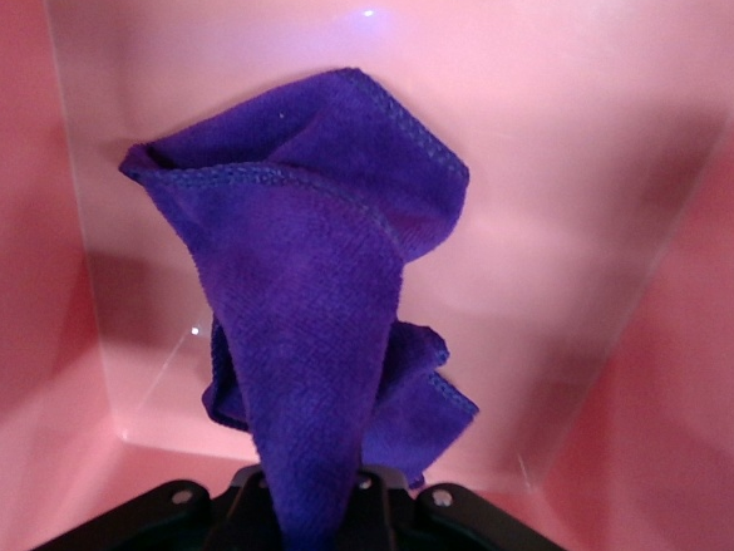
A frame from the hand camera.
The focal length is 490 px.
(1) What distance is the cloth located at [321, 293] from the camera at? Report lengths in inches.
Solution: Around 4.7 in.
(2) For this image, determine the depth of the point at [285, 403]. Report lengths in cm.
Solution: Around 11.0 cm.
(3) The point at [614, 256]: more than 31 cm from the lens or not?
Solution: No.
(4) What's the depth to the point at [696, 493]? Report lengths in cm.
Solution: Around 16.0 cm.
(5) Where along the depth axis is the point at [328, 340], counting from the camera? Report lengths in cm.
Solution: Around 11.5 cm.
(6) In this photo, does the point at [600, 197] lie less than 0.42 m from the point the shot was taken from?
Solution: Yes.
